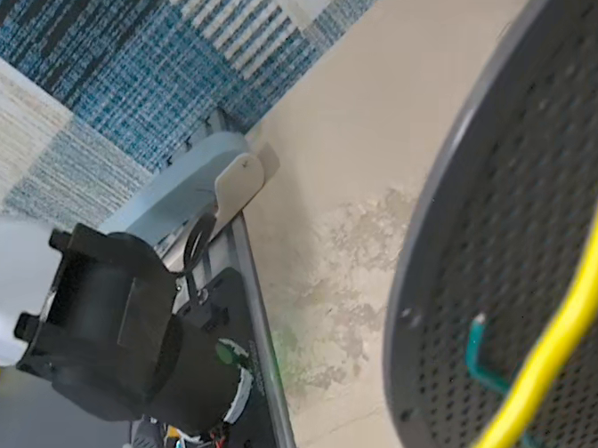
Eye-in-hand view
Of the point at (276, 22) and the point at (95, 274), the one with the larger depth is the point at (276, 22).
Measured in 3D, the distance from the point at (496, 296) to the point at (64, 158) is 59 centimetres.
Depth comparison of the point at (496, 296) and the point at (199, 444): the farther is the point at (199, 444).
From the look of it, the point at (64, 158) is 64 centimetres from the camera.
The distance from the camera to the point at (108, 140) is 64 centimetres.
